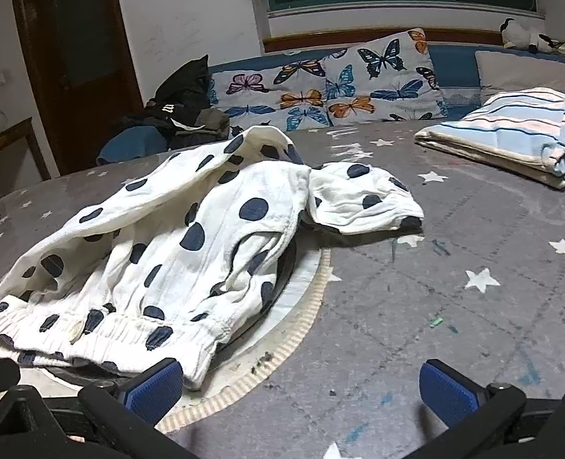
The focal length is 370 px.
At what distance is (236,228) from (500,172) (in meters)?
0.287

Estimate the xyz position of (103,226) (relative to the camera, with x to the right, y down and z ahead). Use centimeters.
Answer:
(-13.1, -0.5, 25.2)

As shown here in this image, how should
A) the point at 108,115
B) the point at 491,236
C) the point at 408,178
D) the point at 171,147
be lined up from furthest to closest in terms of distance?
the point at 108,115 > the point at 171,147 > the point at 408,178 > the point at 491,236

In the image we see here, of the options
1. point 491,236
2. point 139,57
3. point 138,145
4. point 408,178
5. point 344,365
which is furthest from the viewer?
point 139,57

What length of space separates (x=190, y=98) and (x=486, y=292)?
1.882 metres

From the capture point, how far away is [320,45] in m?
2.037

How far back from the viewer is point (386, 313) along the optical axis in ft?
0.675

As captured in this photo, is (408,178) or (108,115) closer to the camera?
(408,178)

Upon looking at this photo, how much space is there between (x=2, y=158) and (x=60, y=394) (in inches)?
125.54

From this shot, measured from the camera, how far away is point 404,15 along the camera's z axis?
2118 mm

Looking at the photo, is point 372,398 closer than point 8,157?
Yes

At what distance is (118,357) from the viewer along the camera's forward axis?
20.1 cm

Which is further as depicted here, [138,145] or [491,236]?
[138,145]

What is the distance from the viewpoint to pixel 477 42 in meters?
1.854

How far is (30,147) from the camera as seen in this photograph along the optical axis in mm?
2327

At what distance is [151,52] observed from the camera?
6.508 ft

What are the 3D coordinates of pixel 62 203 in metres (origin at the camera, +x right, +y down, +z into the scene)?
(-0.342, -0.049, 0.507)

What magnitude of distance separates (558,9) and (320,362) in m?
2.954

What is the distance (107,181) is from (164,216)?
32.3 cm

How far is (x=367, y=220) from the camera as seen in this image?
26.8cm

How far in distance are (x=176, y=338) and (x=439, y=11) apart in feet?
8.798

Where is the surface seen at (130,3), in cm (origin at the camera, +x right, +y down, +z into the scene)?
(-92.2, -139.1, 181.9)

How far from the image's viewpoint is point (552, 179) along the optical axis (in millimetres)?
301
